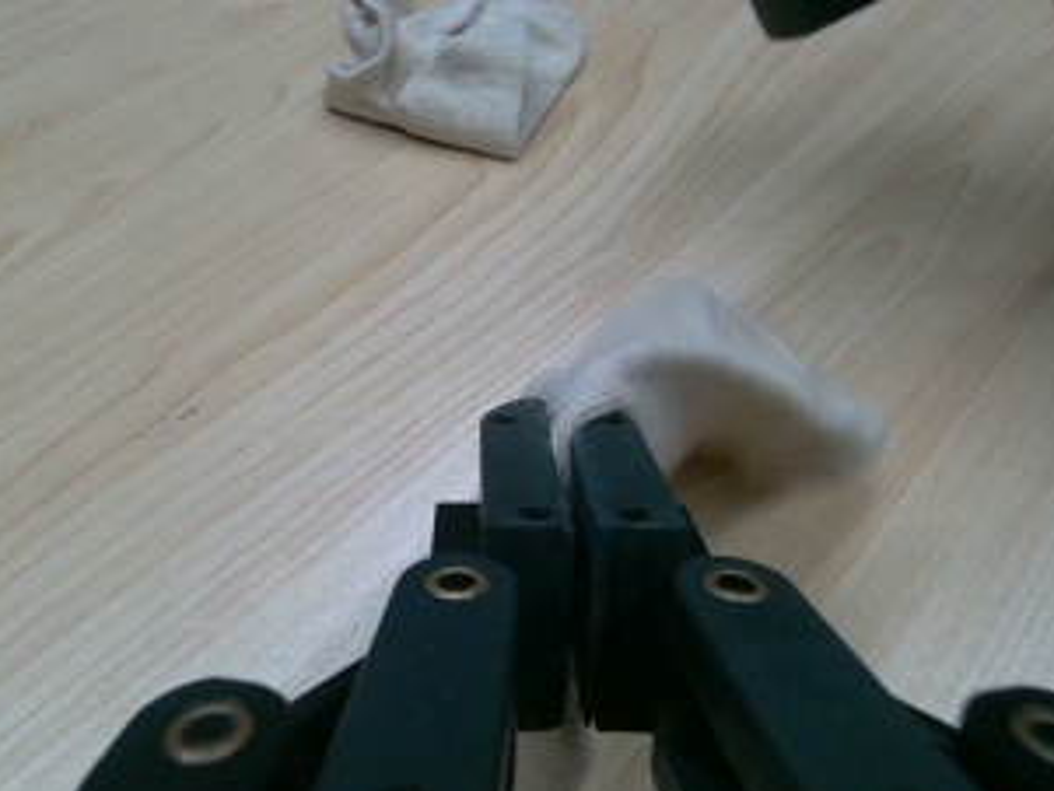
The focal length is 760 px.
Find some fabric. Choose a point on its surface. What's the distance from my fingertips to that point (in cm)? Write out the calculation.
Where the fingertips would meet: pixel (541, 471), depth ≈ 11.4 cm
Fabric: pixel (456, 75), depth ≈ 26.7 cm
Ahead = object depth − fingertip depth = 26.7 − 11.4 = 15.3 cm
Right of the fingertips ≈ -1.7 cm
Down from the fingertips ≈ -12.9 cm
Total distance = √(ahead² + right² + down²) = √(15.3² + (-1.7)² + (-12.9)²) = 20.1 cm
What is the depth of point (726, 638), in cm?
6.4
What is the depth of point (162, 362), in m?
0.22
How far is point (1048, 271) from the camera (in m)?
0.22
